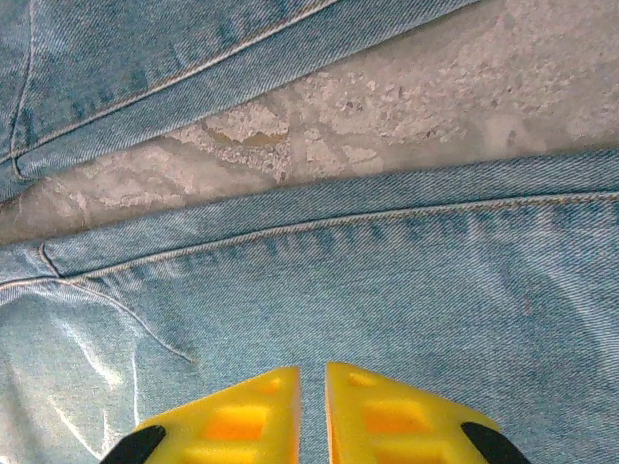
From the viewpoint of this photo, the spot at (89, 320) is 0.23 meters away.
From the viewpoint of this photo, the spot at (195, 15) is 0.15 meters away.
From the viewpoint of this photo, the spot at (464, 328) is 0.15 meters away.
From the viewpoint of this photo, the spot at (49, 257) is 0.22 meters away.
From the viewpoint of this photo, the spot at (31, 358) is 0.26 meters away.
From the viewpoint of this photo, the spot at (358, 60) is 0.14 meters away.
